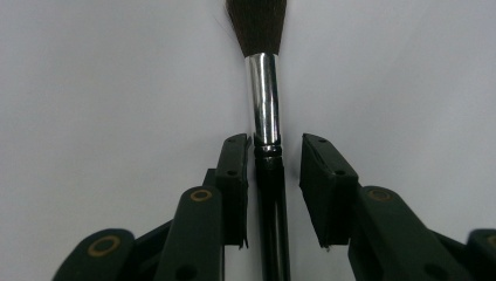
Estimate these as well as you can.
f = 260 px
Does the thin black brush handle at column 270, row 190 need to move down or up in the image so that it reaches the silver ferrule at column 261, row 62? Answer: up
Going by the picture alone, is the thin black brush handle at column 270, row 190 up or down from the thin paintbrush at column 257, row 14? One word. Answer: down
